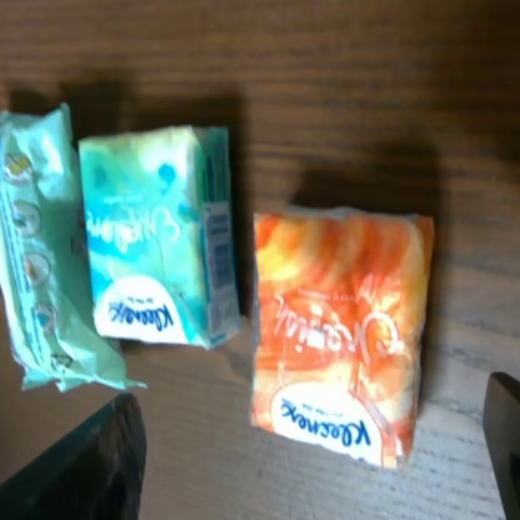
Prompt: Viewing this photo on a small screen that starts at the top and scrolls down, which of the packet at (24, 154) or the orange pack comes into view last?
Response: The orange pack.

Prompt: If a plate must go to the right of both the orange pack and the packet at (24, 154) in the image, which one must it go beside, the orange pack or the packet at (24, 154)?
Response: The orange pack.

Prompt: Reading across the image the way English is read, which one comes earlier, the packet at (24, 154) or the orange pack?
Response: The packet.

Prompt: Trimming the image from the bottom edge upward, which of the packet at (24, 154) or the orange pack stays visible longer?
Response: The packet.

